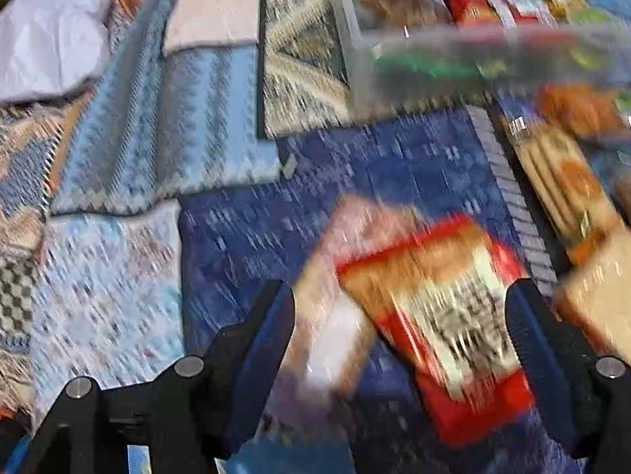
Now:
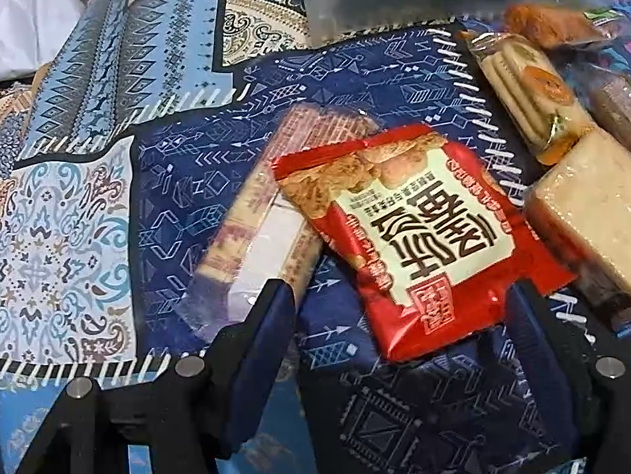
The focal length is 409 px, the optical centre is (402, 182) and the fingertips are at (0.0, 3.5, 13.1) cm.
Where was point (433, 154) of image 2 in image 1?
[478, 253]
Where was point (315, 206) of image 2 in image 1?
[376, 305]
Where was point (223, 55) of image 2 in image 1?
[266, 123]
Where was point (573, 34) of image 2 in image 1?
[604, 127]
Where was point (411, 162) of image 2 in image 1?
[459, 262]
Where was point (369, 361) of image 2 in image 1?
[417, 431]
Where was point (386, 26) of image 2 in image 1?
[426, 103]
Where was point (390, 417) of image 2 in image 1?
out of view
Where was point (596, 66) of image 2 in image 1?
[622, 153]
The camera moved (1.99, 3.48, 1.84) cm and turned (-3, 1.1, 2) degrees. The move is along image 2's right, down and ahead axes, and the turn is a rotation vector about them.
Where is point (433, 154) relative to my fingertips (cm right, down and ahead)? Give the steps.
Same point in image 1: (478, 253)
Lens distortion: small
Without the rotation = (478, 253) rotated by (3, -1.1, -2) degrees = (471, 228)
Parallax in y = 228 - 154 = 74 px
Pixels from centre = 228 - 182 = 46 px
Depth = (focal length * move down - pixels from centre * move ahead) / parallax = (409 * 3.48 - 46 * 1.84) / 74 = (1423.32 - 84.64) / 74 = 1338.68 / 74 = 18.1 cm
Right of the camera = (x - centre x) * depth / focal length = (433 - 402) * 18.1 / 409 = 1.4 cm
Down from the camera = (y - centre y) * depth / focal length = (154 - 182) * 18.1 / 409 = -1.2 cm
Offset = (right, down, depth) - fingertips = (1.4, -1.2, 18.1) - (0.0, 3.5, 13.1) = (1.4, -4.7, 5.0) cm
If I closed now, would that point be between the fingertips? no
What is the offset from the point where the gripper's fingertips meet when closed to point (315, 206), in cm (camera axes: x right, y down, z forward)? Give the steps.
Same point in image 1: (376, 305)
Lens distortion: small
Without the rotation = (376, 305) rotated by (3, -1.1, -2) degrees = (372, 283)
Parallax in y = 283 - 206 = 77 px
Pixels from centre = 283 - 182 = 101 px
Depth = (focal length * move down - pixels from centre * move ahead) / parallax = (409 * 3.48 - 101 * 1.84) / 77 = (1423.32 - 185.84) / 77 = 1237.48 / 77 = 16.1 cm
Right of the camera = (x - centre x) * depth / focal length = (315 - 402) * 16.1 / 409 = -3.4 cm
Down from the camera = (y - centre y) * depth / focal length = (206 - 182) * 16.1 / 409 = 0.9 cm
Offset = (right, down, depth) - fingertips = (-3.4, 0.9, 16.1) - (0.0, 3.5, 13.1) = (-3.4, -2.6, 3.0) cm
If I closed now, would that point be between the fingertips? no
